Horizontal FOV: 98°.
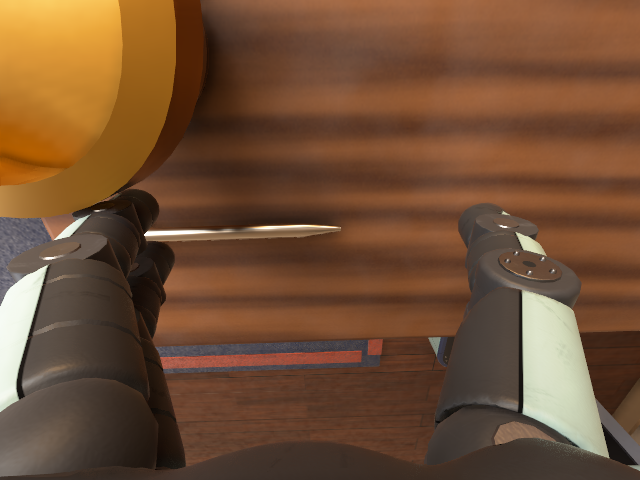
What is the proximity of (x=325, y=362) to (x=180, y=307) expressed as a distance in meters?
1.29

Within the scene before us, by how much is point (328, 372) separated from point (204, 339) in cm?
136.9

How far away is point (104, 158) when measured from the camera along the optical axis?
0.10m

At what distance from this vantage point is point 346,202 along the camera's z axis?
0.22 meters

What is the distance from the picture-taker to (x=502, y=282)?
8.3 centimetres

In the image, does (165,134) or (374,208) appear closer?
(165,134)

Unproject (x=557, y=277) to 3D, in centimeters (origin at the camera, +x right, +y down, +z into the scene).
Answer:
(7.0, 1.1, 8.2)

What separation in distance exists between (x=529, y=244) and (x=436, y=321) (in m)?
0.20

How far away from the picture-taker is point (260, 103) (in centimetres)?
19.0

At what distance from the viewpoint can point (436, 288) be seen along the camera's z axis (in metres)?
0.26

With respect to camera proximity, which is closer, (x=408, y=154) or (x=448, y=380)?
(x=448, y=380)

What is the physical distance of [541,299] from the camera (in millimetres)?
75

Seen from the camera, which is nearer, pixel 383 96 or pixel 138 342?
pixel 138 342

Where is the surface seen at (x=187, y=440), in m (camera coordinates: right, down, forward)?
(-0.847, 1.282, 1.779)

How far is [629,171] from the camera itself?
8.47 inches

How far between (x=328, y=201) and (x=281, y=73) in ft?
0.31

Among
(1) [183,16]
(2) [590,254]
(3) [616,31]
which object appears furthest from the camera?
(2) [590,254]

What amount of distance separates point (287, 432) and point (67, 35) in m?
2.10

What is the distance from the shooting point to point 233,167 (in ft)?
0.69

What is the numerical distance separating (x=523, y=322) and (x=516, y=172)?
19.3cm

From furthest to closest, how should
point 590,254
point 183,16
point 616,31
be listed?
1. point 590,254
2. point 616,31
3. point 183,16

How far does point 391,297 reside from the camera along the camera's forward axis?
26.8 centimetres

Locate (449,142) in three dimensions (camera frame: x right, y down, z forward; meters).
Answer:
(0.095, -0.071, 0.204)
